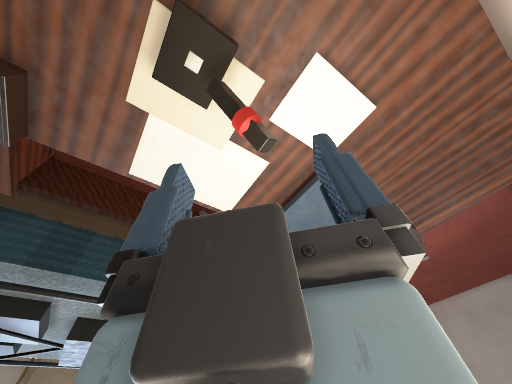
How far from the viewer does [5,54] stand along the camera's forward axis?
438mm

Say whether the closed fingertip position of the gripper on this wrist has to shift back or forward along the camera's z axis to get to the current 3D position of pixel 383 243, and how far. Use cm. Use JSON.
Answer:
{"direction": "back", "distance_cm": 9.2}

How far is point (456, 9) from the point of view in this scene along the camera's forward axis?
1.425 ft

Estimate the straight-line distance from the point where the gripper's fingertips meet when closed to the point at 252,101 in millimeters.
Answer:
427

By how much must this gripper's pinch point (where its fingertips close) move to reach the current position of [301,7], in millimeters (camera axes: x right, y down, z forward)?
(96, -349, 261)

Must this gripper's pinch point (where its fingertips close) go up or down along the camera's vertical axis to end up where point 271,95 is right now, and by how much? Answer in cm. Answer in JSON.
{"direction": "up", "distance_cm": 22.1}

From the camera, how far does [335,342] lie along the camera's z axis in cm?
4.8

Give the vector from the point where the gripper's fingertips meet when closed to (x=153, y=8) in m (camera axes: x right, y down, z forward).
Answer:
(-0.193, -0.334, 0.246)

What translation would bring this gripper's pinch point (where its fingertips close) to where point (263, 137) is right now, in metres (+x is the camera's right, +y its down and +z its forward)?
(0.016, -0.061, 0.155)

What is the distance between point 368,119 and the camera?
57.8 cm

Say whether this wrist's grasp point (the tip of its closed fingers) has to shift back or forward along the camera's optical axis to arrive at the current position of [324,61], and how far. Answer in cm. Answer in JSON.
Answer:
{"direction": "forward", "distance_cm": 31.4}

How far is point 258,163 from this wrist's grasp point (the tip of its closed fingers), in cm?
49.5

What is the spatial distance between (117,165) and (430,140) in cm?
94.7

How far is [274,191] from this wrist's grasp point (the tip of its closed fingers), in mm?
576

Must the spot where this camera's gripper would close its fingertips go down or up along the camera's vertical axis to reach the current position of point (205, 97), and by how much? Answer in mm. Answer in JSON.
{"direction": "up", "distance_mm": 182}

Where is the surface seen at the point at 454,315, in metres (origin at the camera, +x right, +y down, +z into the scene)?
(3.219, 2.003, 3.388)

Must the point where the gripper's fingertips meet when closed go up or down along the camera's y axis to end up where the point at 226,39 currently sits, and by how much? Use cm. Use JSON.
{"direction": "up", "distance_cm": 26.0}

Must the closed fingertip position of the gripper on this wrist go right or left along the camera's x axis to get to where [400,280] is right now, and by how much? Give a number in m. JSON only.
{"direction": "right", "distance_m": 0.044}

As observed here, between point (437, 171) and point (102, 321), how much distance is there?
2075 mm

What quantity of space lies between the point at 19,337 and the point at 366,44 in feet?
7.210
